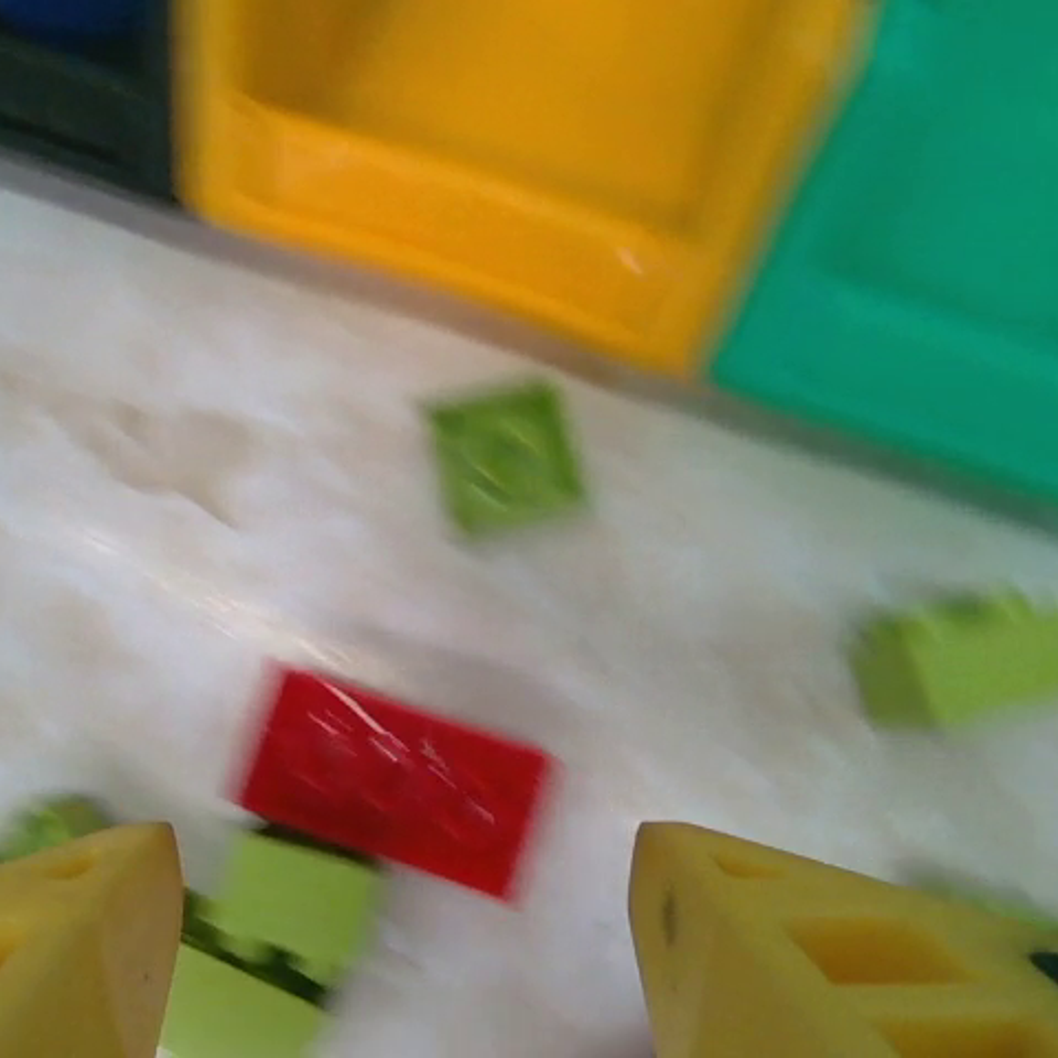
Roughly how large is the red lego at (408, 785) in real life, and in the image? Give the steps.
Physical size ≈ 6.1 cm
Opposite edges: (259, 736), (535, 828)
Size in pixels = sqrt((535 - 259)^2 + (828 - 736)^2) = 291 px
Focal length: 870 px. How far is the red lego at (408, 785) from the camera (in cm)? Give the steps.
Depth = focal length * physical size / size in pixels = 870 * 6.1 / 291 = 18.2 cm
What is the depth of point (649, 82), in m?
0.227
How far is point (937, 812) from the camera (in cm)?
19.5
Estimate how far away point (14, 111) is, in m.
0.205
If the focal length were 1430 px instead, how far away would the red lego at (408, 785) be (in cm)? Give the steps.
Depth = focal length * physical size / size in pixels = 1430 * 6.1 / 291 = 30.0 cm
